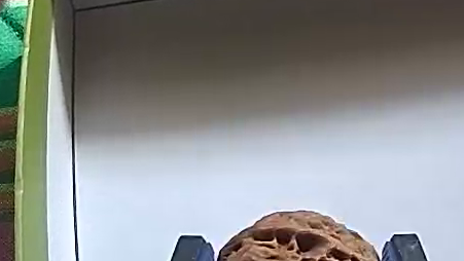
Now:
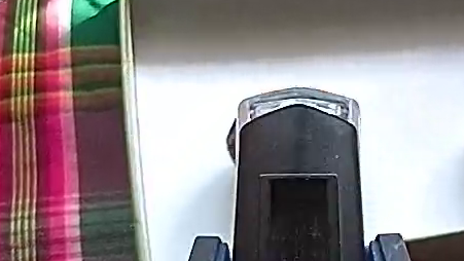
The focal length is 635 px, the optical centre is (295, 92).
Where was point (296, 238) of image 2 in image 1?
moved
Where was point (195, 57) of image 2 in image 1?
[167, 119]
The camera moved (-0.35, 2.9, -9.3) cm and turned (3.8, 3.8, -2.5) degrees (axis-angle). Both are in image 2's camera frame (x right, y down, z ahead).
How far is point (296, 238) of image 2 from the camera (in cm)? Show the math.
In image 1: it moved, so can't triangulate
Depth ≈ 11.2 cm
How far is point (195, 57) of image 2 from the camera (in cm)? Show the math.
In image 1: (167, 119)
Lens distortion: small
With the camera's turn undone = (167, 119) rotated by (-3.8, -3.8, 2.5) degrees = (120, 155)
Parallax in y = 155 − 57 = 98 px
Pixels from centre = 155 − 92 = 63 px
Depth = (focal length × move down − pixels from centre × move ahead) ÷ parallax = (635 × 2.9 − 63 × (-9.3)) ÷ 98 = (1841.5 − (-585.9)) ÷ 98 = 2427.4 ÷ 98 = 24.8 cm
